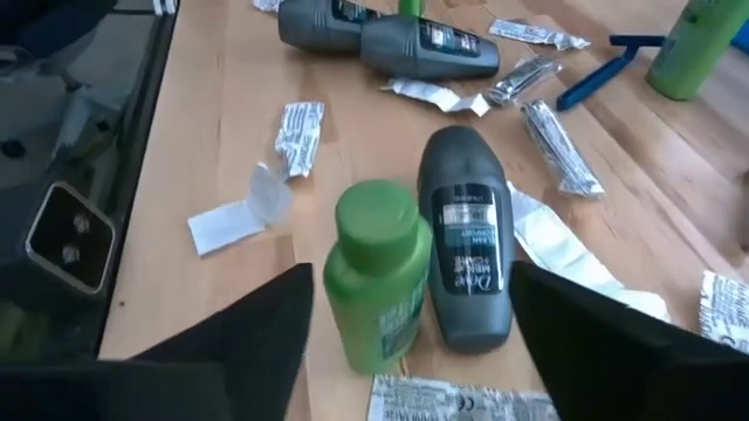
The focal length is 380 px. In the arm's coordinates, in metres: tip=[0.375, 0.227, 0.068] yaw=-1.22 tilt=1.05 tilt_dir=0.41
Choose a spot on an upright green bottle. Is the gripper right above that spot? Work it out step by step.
Upright green bottle: at (377, 275)
Where the gripper would land: (418, 274)
Error right in the picture: about -0.011 m
Error up in the picture: about -0.002 m
Picture right, in the arm's axes = (cos(yaw), sin(yaw)) = (cos(-1.22), sin(-1.22)) = (0.344, -0.939)
Picture up, in the arm's axes = (-sin(yaw), cos(yaw)) = (0.939, 0.344)
Move = error right * picture right + error up * picture up = -0.011 * (0.344, -0.939) + (-0.002) * (0.939, 0.344) = (-0.006, 0.010) m
New position = tip + move = (0.375, 0.227) + (-0.006, 0.010) = (0.369, 0.237) m
Distance to move = sqrt((-0.006)^2 + 0.010^2) = 0.012 m
Lined up (within 0.02 m)? 0.012 < 0.02, so yes
